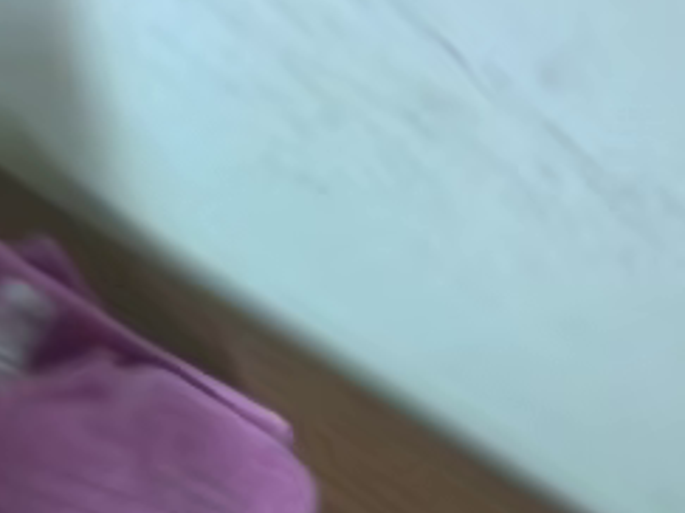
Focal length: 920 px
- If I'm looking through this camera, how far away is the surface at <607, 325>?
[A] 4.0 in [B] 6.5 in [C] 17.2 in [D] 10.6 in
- [C] 17.2 in
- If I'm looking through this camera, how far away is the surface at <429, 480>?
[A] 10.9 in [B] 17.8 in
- [B] 17.8 in
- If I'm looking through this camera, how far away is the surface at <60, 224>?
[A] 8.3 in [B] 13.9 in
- [B] 13.9 in
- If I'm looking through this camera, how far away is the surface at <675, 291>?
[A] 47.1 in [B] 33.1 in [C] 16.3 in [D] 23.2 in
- [C] 16.3 in
